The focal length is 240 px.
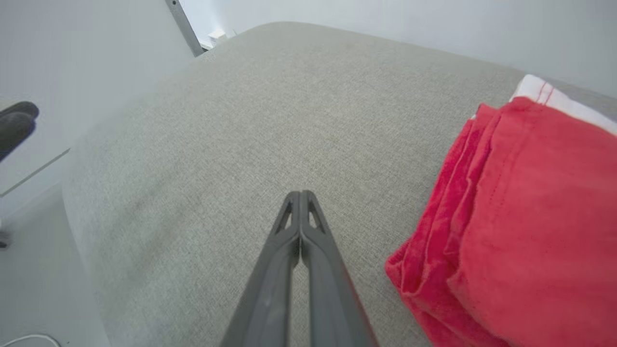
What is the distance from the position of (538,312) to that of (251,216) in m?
0.176

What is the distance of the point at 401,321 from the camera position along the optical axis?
134 mm

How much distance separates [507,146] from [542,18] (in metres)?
0.380

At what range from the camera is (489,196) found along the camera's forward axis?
113 mm

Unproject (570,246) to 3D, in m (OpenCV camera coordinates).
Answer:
(0.113, 0.024, 0.097)

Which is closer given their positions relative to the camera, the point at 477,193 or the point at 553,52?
the point at 477,193

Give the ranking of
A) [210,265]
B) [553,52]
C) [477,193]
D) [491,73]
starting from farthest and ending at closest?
[553,52], [491,73], [210,265], [477,193]

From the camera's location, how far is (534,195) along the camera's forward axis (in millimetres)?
110

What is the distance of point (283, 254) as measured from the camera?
0.075m

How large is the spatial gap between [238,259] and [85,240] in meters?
0.191

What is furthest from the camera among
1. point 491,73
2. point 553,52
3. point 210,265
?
point 553,52

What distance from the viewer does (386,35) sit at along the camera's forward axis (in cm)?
50.9

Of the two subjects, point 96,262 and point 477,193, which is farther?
point 96,262

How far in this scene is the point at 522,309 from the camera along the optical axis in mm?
87

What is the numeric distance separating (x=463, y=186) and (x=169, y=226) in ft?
0.756

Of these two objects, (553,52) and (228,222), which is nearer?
(228,222)

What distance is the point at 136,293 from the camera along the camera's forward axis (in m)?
0.191

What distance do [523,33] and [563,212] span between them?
416mm

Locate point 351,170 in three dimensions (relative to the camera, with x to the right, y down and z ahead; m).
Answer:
(0.035, -0.017, 0.197)

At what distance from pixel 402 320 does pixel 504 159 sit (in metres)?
0.104

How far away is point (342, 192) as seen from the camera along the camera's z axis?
7.40 inches

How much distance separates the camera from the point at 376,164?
0.640 feet

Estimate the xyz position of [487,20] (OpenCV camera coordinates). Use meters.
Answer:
(0.292, -0.279, 0.373)
